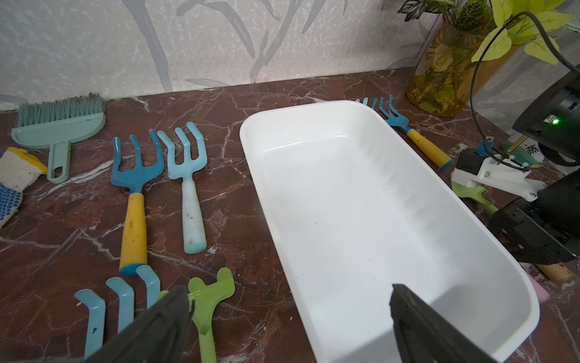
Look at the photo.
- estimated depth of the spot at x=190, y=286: 218mm
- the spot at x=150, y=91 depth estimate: 460mm
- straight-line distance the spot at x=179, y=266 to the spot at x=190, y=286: 42mm
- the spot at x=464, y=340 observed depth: 63mm
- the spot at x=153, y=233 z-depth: 266mm
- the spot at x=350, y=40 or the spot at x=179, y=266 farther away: the spot at x=350, y=40
